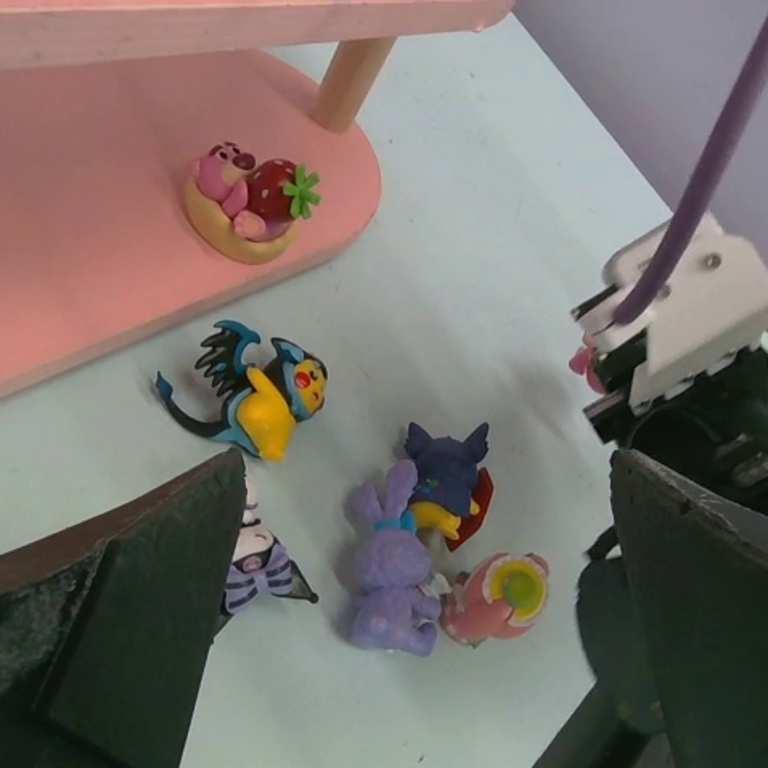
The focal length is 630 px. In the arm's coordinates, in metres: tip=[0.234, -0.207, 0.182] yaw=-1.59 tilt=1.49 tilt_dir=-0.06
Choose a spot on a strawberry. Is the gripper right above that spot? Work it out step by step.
Strawberry: at (281, 196)
Where the gripper would land: (236, 627)
Offset right in the picture ~ -0.030 m, ignoring height (the point only appears right of the landing spot because of the viewpoint)
Offset up in the picture ~ 0.183 m
Picture right, in the arm's axes = (cos(yaw), sin(yaw)) = (cos(-1.59), sin(-1.59)) = (-0.019, -1.000)
Picture up, in the arm's axes = (-sin(yaw), cos(yaw)) = (1.000, -0.019)
Move = offset right * picture right + offset up * picture up = -0.030 * (-0.019, -1.000) + 0.183 * (1.000, -0.019) = (0.184, 0.027) m
New position = tip + move = (0.234, -0.207) + (0.184, 0.027) = (0.418, -0.180) m
Distance to move = sqrt(0.184**2 + 0.027**2) = 0.186 m
Lined up (within 0.02 m)? 0.186 >= 0.02, so no
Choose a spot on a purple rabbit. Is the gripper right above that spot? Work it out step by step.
Purple rabbit: at (396, 617)
Where the gripper would land: (236, 627)
Offset right in the picture ~ 0.062 m
Offset up in the picture ~ 0.004 m
Picture right, in the arm's axes = (cos(yaw), sin(yaw)) = (cos(-1.59), sin(-1.59)) = (-0.019, -1.000)
Picture up, in the arm's axes = (-sin(yaw), cos(yaw)) = (1.000, -0.019)
Move = offset right * picture right + offset up * picture up = 0.062 * (-0.019, -1.000) + 0.004 * (1.000, -0.019) = (0.003, -0.062) m
New position = tip + move = (0.234, -0.207) + (0.003, -0.062) = (0.237, -0.269) m
Distance to move = sqrt(0.003**2 + (-0.062)**2) = 0.062 m
Lined up (within 0.02 m)? 0.062 >= 0.02, so no
